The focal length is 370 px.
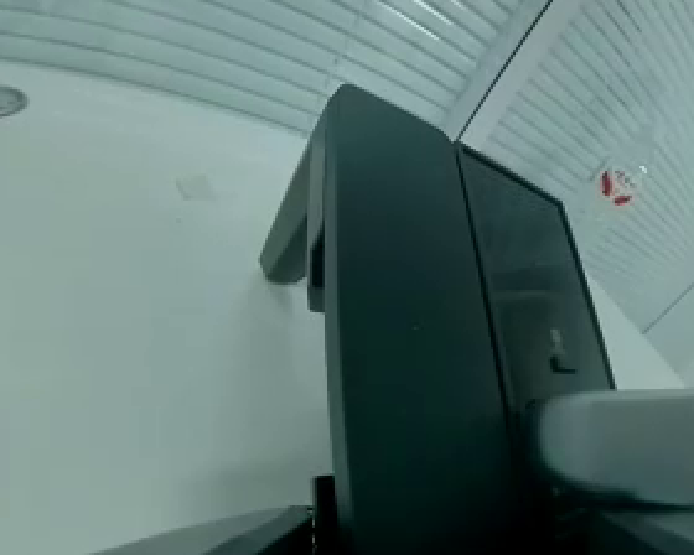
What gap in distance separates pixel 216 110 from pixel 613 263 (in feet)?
2.73

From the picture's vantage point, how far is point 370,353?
97mm

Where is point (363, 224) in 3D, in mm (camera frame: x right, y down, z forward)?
(4, -16, 111)

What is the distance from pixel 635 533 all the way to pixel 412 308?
8.3 cm

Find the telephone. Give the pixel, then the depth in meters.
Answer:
(432, 489), 0.086 meters

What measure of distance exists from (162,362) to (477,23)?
0.45m

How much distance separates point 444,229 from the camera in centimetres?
11.9

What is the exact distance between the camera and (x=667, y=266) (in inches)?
31.26

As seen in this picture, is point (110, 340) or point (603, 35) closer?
point (110, 340)

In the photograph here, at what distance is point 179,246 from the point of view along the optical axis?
0.21 meters

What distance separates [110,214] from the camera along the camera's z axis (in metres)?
0.20

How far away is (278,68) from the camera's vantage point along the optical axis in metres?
0.38

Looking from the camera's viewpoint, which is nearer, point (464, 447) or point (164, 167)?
point (464, 447)

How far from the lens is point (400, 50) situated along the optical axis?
388 millimetres

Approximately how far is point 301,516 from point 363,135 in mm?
120

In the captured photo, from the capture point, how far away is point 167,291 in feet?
0.59

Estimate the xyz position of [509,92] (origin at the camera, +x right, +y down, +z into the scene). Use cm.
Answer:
(18.2, -22.9, 40.4)

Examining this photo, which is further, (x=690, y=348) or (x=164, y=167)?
(x=690, y=348)
